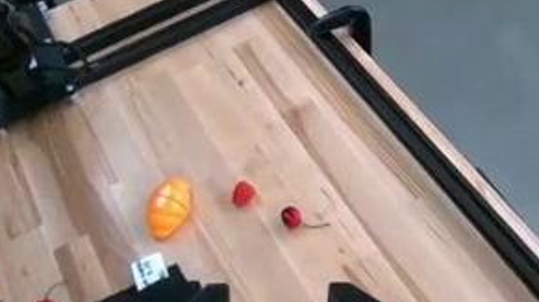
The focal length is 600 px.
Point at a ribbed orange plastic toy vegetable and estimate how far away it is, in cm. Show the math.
Position in the image: (169, 206)
Opposite edges: (170, 178), (170, 236)
Apparent span = 236 − 178 = 58 px
True span ≈ 6.4 cm
Depth = focal length × true span ÷ apparent span = 600 × 6.4 ÷ 58 = 66.2 cm
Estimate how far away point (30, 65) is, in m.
0.78
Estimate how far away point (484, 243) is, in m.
0.60
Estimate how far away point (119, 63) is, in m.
0.81
